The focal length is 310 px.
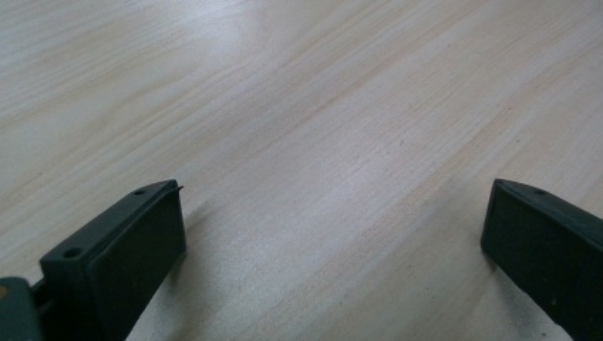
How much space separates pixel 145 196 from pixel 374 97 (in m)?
0.094

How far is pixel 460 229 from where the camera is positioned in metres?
0.103

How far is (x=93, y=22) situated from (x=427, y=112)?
16.1 cm

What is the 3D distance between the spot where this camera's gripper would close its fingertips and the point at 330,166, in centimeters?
0.9

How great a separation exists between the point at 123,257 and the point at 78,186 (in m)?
0.067

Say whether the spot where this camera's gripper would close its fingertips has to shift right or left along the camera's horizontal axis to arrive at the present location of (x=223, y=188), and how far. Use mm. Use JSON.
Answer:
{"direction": "left", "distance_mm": 37}

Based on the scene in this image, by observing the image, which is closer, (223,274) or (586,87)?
(223,274)

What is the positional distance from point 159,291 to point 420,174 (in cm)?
9.6

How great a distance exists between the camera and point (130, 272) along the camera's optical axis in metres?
0.064

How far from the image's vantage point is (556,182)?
0.110 m

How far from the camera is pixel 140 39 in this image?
0.143 m

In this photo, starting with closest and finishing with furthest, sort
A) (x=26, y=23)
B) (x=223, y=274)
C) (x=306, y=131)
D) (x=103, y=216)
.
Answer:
(x=103, y=216)
(x=223, y=274)
(x=306, y=131)
(x=26, y=23)

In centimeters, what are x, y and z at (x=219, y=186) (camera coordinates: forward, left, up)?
(11.1, 2.9, -0.6)

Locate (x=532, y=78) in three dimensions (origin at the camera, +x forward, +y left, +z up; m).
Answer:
(0.132, -0.099, 0.040)

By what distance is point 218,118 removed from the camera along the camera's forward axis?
0.405ft

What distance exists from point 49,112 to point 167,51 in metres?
0.054

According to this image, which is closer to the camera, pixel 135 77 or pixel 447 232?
pixel 447 232

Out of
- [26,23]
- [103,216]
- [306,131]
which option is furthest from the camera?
[26,23]

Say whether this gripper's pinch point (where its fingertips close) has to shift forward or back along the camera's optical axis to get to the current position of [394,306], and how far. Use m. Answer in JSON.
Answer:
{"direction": "back", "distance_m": 0.021}

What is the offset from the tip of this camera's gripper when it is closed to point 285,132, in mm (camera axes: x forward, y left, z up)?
(7, 16, 22)

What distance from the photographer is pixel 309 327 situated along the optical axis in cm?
9.0

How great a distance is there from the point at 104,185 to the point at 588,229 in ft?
0.445

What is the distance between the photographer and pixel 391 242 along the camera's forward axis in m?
0.101

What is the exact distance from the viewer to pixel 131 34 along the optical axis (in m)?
0.144

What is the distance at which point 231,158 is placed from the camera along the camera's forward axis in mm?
116

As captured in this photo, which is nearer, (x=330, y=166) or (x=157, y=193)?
(x=157, y=193)

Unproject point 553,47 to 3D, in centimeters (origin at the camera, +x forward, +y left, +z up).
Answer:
(14.0, -11.5, 5.6)
